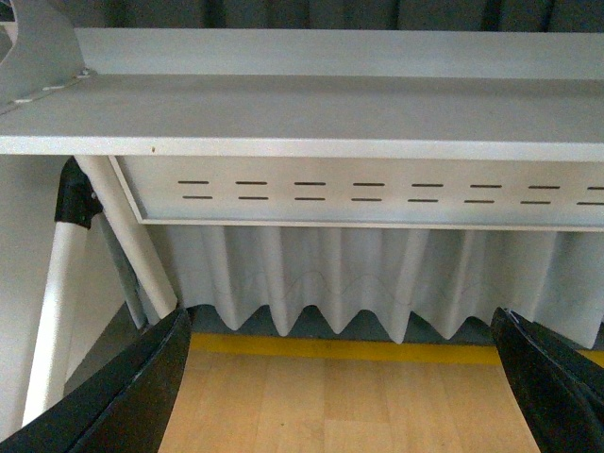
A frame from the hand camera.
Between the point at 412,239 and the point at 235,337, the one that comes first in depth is the point at 412,239.
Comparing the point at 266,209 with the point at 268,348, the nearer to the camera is the point at 266,209.
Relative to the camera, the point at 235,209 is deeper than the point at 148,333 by 47.7 centimeters.
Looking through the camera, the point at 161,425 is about 8.5 centimeters away.
